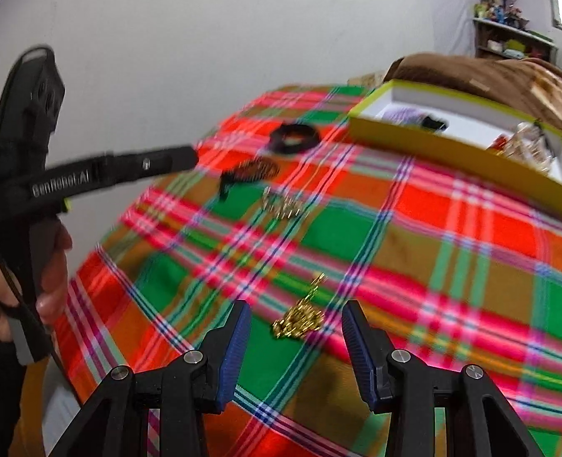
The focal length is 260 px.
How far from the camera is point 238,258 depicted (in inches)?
7.79

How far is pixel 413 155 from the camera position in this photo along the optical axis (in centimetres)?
22.9

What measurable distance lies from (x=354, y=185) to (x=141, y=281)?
214mm

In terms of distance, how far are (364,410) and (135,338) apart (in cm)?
17.4

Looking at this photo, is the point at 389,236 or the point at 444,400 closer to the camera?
the point at 444,400

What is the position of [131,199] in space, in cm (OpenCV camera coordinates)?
(-56.1, -11.5, 83.6)

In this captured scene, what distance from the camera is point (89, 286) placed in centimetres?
22.6

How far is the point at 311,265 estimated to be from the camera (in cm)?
17.6

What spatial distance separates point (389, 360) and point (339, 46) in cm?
122.7

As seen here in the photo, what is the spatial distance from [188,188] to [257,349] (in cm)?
21.3

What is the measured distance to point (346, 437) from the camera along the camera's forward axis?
0.095 meters

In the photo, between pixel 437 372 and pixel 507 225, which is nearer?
pixel 437 372

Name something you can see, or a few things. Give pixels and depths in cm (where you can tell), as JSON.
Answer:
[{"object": "dark beaded bracelet", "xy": [250, 171]}, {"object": "pale metal chain", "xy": [281, 207]}, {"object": "black band", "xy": [295, 138]}, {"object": "gold chain", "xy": [299, 321]}, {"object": "yellow-green box", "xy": [462, 151], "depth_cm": 18.5}]

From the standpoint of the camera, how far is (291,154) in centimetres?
27.9

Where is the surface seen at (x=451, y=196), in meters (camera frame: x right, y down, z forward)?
(0.144, -0.030, 0.182)

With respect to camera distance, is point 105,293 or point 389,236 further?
point 105,293

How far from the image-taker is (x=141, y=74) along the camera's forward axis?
2.114 feet

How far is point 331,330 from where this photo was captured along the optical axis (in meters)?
0.140
